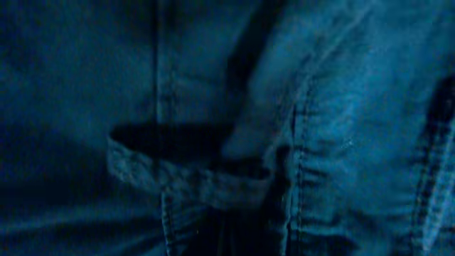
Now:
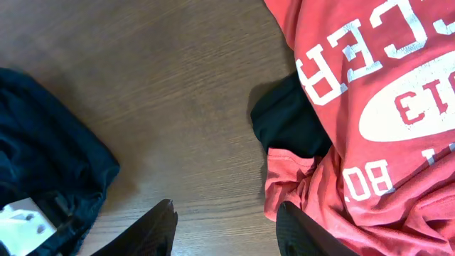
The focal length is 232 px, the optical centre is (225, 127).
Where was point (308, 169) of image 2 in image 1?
out of view
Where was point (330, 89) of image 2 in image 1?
out of view
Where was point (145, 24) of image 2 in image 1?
out of view
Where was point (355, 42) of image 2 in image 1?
out of view
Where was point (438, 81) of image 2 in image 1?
out of view
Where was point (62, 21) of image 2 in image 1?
out of view
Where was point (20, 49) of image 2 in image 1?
out of view
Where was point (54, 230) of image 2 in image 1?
out of view
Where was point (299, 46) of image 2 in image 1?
out of view
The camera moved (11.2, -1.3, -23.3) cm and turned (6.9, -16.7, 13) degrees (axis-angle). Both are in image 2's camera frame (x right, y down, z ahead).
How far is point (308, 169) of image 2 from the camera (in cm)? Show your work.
Same point in image 1: out of view, so can't triangulate
Depth by eye ~ 24.6 cm
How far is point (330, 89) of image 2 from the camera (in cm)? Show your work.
Same point in image 1: out of view, so can't triangulate
Depth by eye ~ 21.6 cm
